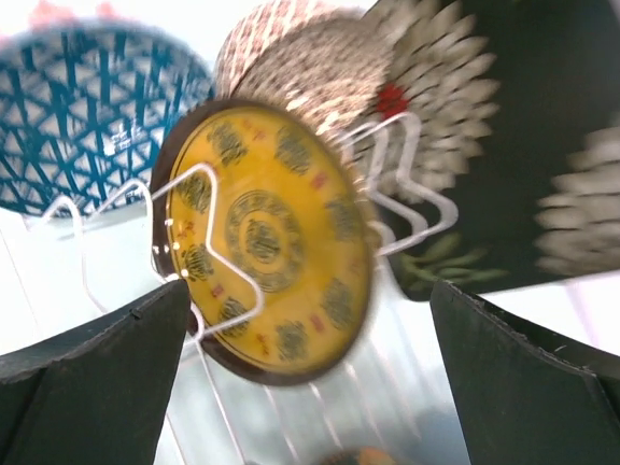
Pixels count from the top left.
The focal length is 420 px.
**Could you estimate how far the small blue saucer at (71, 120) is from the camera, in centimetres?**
About 23.1 centimetres.

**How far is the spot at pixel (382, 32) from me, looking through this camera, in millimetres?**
Depth: 272 millimetres.

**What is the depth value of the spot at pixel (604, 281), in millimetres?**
Around 391 millimetres.

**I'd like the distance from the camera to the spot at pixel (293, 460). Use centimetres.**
I'd estimate 27.7 centimetres.

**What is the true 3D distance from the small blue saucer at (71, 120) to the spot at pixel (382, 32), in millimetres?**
It's about 194 millimetres.

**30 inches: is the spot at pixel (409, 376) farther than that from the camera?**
No.

